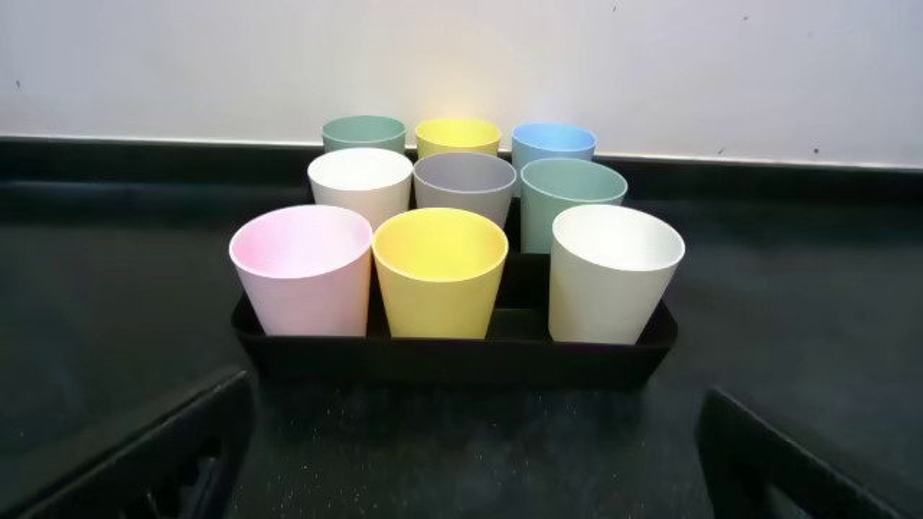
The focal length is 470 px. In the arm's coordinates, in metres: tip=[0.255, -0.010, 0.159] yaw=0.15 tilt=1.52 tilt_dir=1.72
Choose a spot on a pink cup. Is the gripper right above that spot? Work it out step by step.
Pink cup: pixel (299, 247)
Where the gripper would land: below the picture
Gap right in the picture ≈ -0.104 m
Gap up in the picture ≈ 0.184 m
Picture right, in the arm's axes = (cos(yaw), sin(yaw)) = (cos(0.15), sin(0.15)) = (0.989, 0.149)
Picture up, in the arm's axes = (-sin(yaw), cos(yaw)) = (-0.149, 0.989)
Move = gap right * picture right + gap up * picture up = -0.104 * (0.989, 0.149) + 0.184 * (-0.149, 0.989) = (-0.130, 0.166) m
New position = tip + move = (0.255, -0.010) + (-0.130, 0.166) = (0.125, 0.156) m
Distance to move = sqrt((-0.130)^2 + 0.166^2) = 0.211 m
Lined up (within 0.02 m)? 0.211 >= 0.02, so no
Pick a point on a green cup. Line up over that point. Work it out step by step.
Green cup: pixel (566, 182)
Where the gripper would land: below the picture
Gap right in the picture ≈ 0.074 m
Gap up in the picture ≈ 0.286 m
Picture right, in the arm's axes = (cos(yaw), sin(yaw)) = (cos(0.15), sin(0.15)) = (0.989, 0.149)
Picture up, in the arm's axes = (-sin(yaw), cos(yaw)) = (-0.149, 0.989)
Move = gap right * picture right + gap up * picture up = 0.074 * (0.989, 0.149) + 0.286 * (-0.149, 0.989) = (0.031, 0.294) m
New position = tip + move = (0.255, -0.010) + (0.031, 0.294) = (0.286, 0.284) m
Distance to move = sqrt(0.031^2 + 0.294^2) = 0.296 m
Already lined up (within 0.02 m)? 0.296 >= 0.02, so no
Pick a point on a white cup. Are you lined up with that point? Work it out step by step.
White cup: pixel (616, 247)
Where the gripper would land: below the picture
Gap right in the picture ≈ 0.094 m
Gap up in the picture ≈ 0.202 m
Picture right, in the arm's axes = (cos(yaw), sin(yaw)) = (cos(0.15), sin(0.15)) = (0.989, 0.149)
Picture up, in the arm's axes = (-sin(yaw), cos(yaw)) = (-0.149, 0.989)
Move = gap right * picture right + gap up * picture up = 0.094 * (0.989, 0.149) + 0.202 * (-0.149, 0.989) = (0.063, 0.214) m
New position = tip + move = (0.255, -0.010) + (0.063, 0.214) = (0.318, 0.204) m
Distance to move = sqrt(0.063^2 + 0.214^2) = 0.223 m
Lined up (within 0.02 m)? 0.223 >= 0.02, so no
